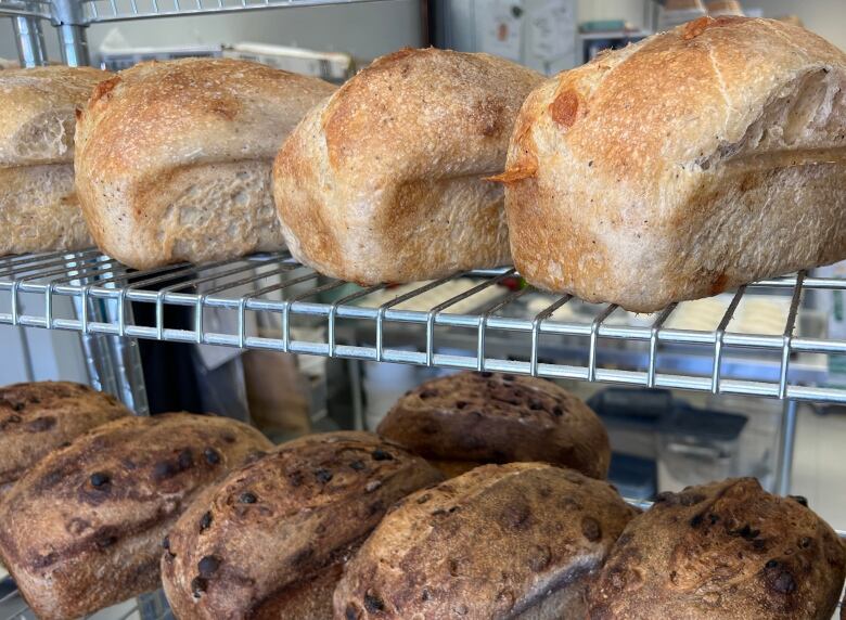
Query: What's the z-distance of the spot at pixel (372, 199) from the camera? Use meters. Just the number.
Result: 0.654
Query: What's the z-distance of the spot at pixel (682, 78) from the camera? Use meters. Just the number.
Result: 0.555
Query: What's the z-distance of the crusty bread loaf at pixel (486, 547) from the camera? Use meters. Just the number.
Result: 0.628
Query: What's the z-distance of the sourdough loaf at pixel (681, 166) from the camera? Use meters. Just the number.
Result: 0.554
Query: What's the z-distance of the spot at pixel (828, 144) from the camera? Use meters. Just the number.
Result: 0.598
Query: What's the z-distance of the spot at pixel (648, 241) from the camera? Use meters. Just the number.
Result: 0.572
